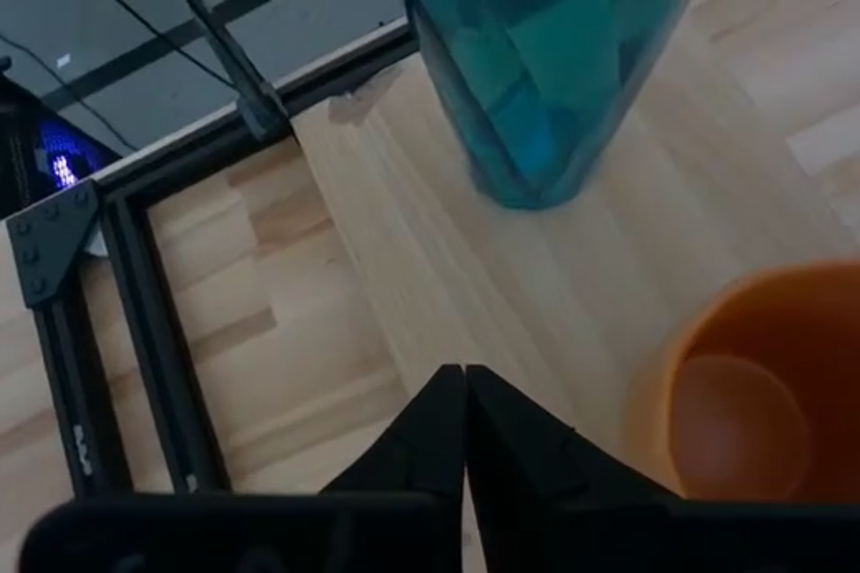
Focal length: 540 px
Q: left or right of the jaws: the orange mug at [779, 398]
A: right
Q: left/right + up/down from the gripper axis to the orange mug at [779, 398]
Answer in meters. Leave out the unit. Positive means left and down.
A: -0.132, 0.052
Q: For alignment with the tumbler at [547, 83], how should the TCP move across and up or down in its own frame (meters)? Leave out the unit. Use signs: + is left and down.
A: -0.024, -0.062
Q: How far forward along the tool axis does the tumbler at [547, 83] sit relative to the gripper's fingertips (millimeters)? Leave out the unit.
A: 55
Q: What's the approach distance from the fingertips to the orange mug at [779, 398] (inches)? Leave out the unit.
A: 3.5
